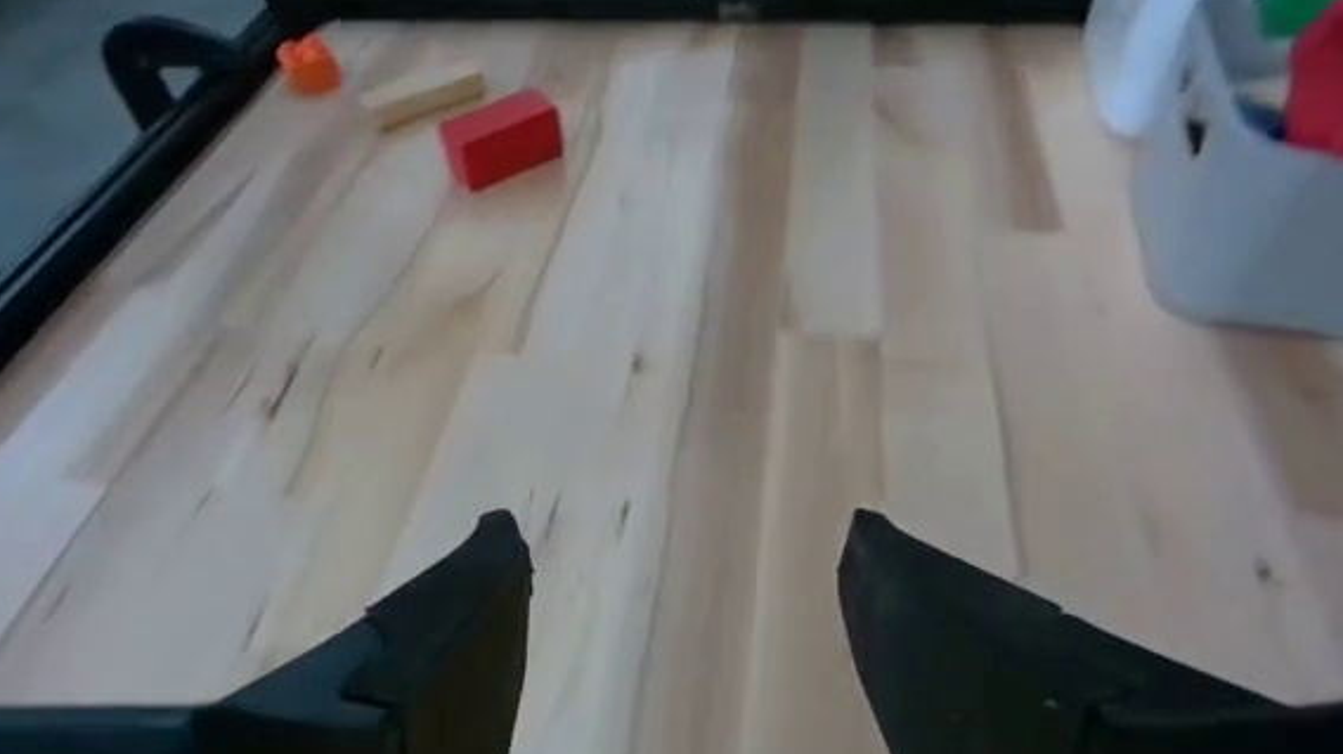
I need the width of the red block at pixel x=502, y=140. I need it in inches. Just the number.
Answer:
1.5
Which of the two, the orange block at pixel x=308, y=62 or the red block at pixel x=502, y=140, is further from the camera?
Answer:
orange block
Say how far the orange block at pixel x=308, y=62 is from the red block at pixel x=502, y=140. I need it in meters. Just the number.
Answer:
0.185
